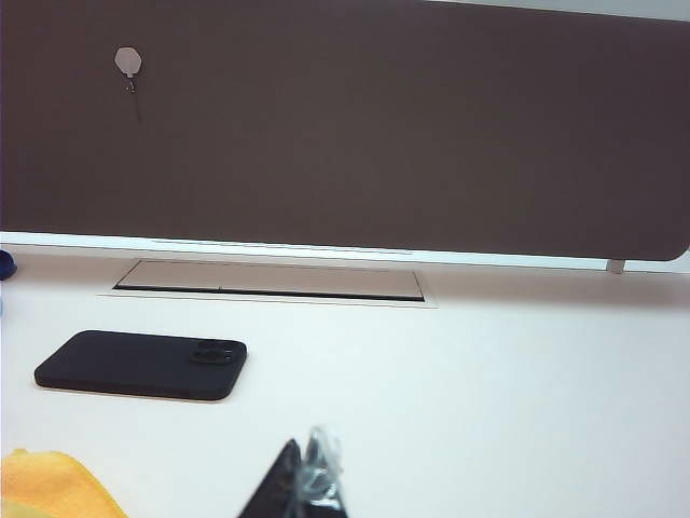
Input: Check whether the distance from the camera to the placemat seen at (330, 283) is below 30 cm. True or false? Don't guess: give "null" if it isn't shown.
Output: null
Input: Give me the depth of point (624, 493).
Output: 33.3 cm
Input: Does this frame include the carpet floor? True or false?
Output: false
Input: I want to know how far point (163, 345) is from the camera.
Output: 45.6 cm
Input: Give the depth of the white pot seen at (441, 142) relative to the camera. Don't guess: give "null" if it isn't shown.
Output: null
